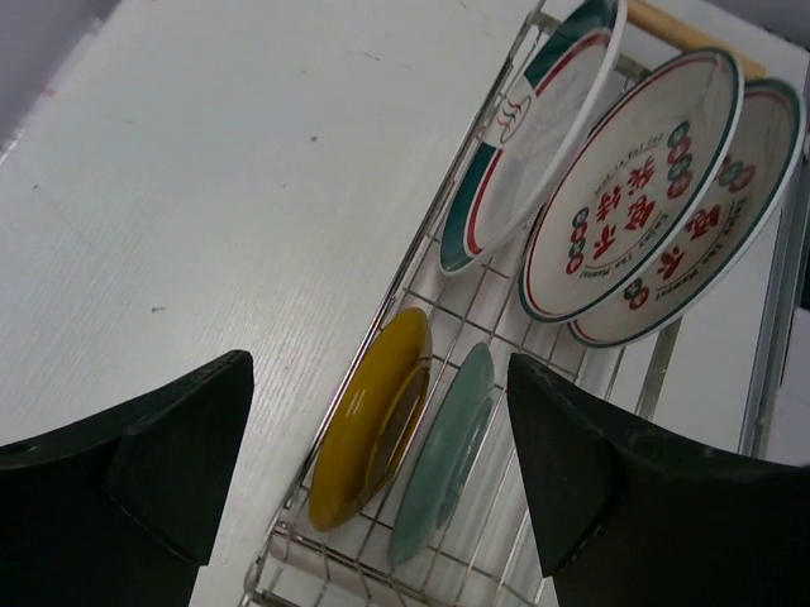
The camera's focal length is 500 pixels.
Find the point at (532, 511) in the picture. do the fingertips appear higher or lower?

Higher.

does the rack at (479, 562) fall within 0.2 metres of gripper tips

No.

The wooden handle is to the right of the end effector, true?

Yes.

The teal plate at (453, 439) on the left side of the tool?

No.

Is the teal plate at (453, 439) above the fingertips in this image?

No.

